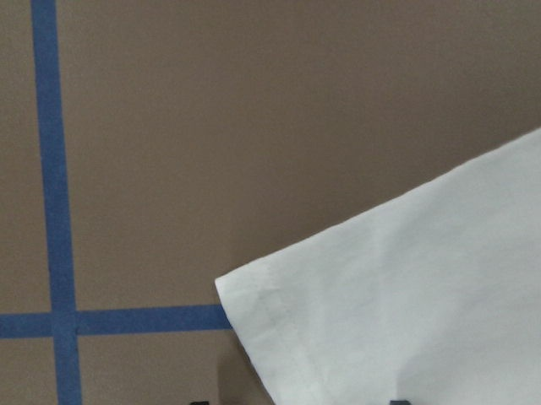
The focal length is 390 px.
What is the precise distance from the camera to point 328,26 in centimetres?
15.0

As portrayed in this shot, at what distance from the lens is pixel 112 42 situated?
15.3 cm

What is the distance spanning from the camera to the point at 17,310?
157 mm

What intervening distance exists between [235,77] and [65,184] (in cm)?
7.9

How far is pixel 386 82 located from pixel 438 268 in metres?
0.074

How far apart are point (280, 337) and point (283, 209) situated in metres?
0.050

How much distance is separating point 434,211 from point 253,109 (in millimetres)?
79

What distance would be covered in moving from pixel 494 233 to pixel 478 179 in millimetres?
21

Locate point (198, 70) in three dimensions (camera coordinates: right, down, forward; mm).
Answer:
(-28, -52, 152)

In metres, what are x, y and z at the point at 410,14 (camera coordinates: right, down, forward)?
(0.053, -0.072, 0.149)

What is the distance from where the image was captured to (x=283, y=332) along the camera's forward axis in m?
0.152

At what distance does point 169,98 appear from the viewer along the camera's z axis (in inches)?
6.02

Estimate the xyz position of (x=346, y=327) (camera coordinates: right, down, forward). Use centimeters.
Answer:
(2.9, 4.7, 15.1)

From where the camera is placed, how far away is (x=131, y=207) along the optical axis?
15.4 cm

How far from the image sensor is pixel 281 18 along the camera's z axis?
0.151m

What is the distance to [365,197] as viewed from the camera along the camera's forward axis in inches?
5.95

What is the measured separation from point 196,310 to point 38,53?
119 mm

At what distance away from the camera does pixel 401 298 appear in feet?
0.491
